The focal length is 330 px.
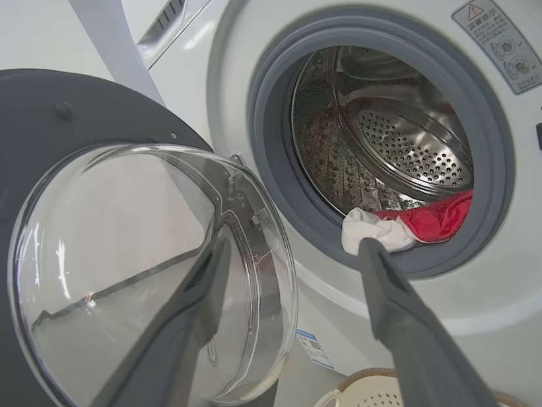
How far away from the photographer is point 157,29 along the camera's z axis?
44.4 cm

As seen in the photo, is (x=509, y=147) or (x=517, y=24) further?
(x=509, y=147)

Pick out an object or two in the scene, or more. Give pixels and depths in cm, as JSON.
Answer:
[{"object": "steel drum", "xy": [410, 143], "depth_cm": 64.1}, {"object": "grey gasket", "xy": [271, 176], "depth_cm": 47.4}]

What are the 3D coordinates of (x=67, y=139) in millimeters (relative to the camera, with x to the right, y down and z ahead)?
(-162, -51, 261)

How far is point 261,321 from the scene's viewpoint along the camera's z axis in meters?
0.320

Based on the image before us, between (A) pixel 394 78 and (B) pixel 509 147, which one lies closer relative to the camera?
(B) pixel 509 147

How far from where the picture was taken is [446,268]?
0.359 metres

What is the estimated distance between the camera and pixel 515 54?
8.71 inches

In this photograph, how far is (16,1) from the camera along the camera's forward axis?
1.289 metres

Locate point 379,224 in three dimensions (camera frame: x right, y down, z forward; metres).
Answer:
(0.154, 0.031, 0.457)

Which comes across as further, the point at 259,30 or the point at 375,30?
the point at 259,30

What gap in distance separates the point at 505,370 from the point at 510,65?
0.334m

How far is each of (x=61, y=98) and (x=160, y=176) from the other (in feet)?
0.332

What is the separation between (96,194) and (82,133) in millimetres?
65

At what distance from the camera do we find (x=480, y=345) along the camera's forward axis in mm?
361

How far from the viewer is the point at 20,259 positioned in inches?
8.31

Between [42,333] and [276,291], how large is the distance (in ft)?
0.667

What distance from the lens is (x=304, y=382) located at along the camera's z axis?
0.702m
